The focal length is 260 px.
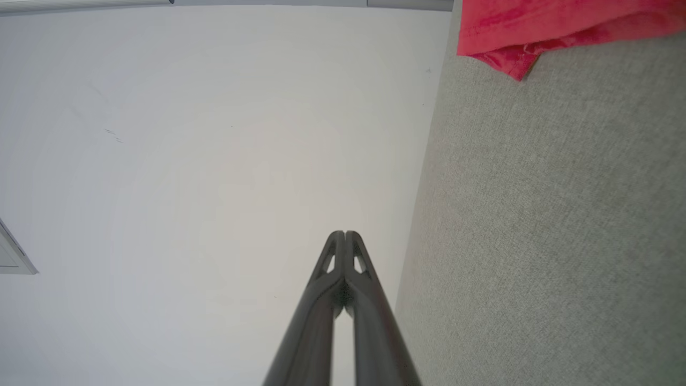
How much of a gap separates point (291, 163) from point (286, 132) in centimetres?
7.3

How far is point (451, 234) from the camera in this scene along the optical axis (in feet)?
0.882

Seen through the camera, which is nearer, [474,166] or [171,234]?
[474,166]

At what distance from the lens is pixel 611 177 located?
0.115 metres

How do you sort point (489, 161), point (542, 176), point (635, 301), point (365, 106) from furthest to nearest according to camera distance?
point (365, 106), point (489, 161), point (542, 176), point (635, 301)

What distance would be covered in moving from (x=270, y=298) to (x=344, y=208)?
328 mm

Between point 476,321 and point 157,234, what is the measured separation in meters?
0.717

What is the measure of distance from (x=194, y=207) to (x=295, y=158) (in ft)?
0.886

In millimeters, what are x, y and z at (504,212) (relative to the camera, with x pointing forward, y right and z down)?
(185, 114, -1)

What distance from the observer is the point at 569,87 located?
0.134 m

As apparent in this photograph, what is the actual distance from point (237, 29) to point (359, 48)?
24.0cm

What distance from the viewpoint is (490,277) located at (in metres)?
0.200

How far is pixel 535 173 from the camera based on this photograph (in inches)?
6.21

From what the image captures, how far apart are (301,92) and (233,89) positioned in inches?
5.69

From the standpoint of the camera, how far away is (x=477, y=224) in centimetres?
21.8

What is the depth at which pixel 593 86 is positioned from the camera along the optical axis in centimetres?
12.2

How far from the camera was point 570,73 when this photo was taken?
13.4 centimetres

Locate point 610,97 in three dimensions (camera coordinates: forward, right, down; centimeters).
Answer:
(11.4, 12.2, -5.3)

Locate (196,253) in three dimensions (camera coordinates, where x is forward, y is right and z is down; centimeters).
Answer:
(67.4, -37.9, 10.5)

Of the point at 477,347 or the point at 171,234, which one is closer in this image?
the point at 477,347

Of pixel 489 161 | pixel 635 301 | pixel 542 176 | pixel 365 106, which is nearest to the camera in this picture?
pixel 635 301

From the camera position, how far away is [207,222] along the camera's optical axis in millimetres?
648

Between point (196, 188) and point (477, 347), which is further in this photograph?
point (196, 188)
